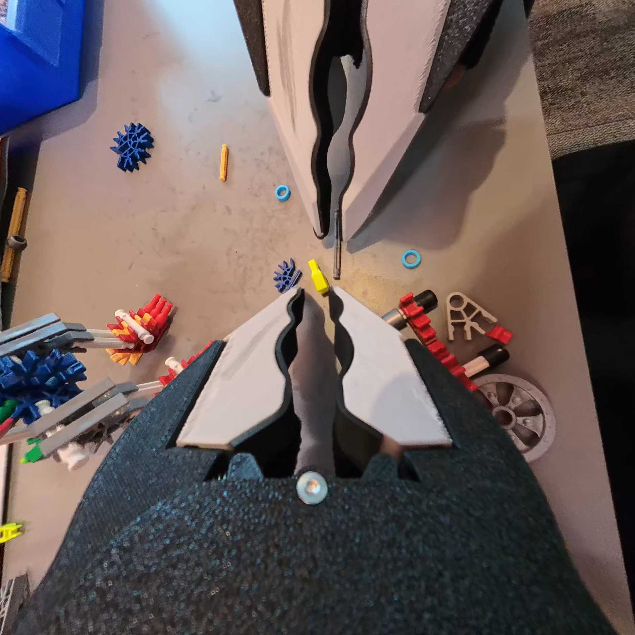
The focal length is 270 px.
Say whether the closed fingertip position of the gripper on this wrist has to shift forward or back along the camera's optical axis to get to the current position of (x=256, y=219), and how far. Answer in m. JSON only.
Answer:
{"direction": "forward", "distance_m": 0.023}

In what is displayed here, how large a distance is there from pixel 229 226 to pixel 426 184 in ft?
0.41

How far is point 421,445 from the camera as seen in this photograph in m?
0.06

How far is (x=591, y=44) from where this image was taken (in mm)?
786

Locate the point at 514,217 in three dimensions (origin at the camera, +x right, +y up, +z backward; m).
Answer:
(0.099, 0.050, -0.133)

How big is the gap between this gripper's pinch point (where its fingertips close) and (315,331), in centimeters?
2.3

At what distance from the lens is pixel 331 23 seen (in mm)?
93

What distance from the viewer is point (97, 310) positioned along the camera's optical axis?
0.20m

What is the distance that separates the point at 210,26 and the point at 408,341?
288mm

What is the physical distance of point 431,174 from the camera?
147 mm

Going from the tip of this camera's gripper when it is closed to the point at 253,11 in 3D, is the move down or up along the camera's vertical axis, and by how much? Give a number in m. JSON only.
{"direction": "up", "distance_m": 0.095}

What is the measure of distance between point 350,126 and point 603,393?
0.624 ft

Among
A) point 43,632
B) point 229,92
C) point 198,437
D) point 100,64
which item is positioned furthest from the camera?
point 100,64

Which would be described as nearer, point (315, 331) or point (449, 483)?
point (449, 483)

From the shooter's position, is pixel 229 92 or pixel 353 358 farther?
pixel 229 92

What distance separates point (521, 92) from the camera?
0.14 metres

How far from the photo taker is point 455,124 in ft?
0.48

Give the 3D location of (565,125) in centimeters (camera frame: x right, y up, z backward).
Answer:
(72.4, 56.0, -77.7)

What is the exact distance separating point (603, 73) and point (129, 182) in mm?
1270

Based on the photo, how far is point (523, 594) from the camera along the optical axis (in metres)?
0.04

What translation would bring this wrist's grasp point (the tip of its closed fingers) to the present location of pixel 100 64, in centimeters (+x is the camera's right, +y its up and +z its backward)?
(-19.5, 21.2, -8.8)

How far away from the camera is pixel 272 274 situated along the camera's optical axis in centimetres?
16.6

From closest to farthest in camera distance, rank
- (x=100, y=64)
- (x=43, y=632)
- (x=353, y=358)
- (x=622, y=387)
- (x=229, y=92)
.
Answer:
(x=43, y=632) < (x=353, y=358) < (x=622, y=387) < (x=229, y=92) < (x=100, y=64)

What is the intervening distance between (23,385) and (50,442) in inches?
1.15

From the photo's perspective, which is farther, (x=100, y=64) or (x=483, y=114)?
(x=100, y=64)

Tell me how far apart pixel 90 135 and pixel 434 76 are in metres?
0.28

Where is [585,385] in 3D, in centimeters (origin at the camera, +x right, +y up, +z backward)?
(11.7, -3.0, -11.6)
